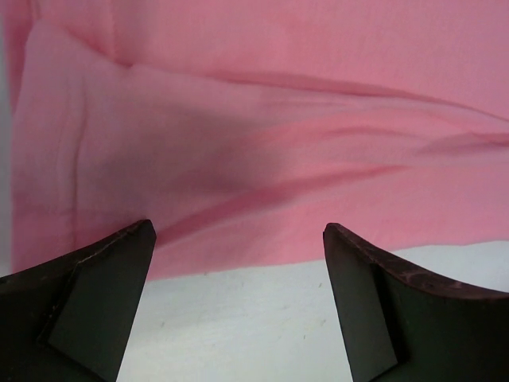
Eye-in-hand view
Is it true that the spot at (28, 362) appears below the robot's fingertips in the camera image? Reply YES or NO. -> YES.
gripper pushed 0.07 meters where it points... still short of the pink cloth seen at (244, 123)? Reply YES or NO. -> NO.
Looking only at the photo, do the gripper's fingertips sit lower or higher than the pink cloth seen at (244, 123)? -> Lower.
